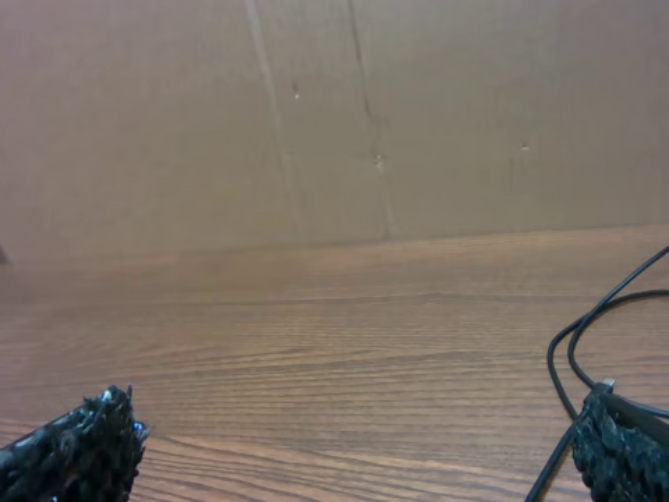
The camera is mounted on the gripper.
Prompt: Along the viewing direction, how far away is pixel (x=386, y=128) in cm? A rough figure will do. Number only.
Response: 60

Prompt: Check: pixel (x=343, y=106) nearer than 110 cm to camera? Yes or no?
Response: yes

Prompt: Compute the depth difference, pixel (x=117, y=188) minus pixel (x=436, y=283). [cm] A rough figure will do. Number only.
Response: 29

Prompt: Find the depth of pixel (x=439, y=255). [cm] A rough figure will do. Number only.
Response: 58

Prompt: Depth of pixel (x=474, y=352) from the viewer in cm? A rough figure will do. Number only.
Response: 39

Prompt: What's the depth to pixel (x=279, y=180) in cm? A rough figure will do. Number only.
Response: 69

